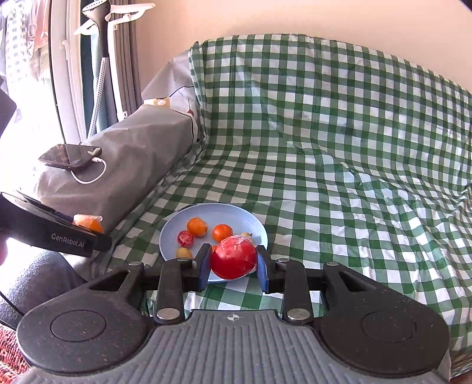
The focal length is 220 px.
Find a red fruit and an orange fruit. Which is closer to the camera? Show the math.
Red fruit: at (233, 259), depth: about 12.3 cm
Orange fruit: at (197, 227), depth: about 41.4 cm
Comparison: 12.3 < 41.4
Answer: red fruit
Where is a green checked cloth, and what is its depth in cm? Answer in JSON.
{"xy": [345, 146], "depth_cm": 66.9}
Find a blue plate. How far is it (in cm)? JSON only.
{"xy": [215, 214], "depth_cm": 47.2}
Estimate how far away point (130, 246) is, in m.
0.385
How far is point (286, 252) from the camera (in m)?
0.399
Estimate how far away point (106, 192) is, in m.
0.357
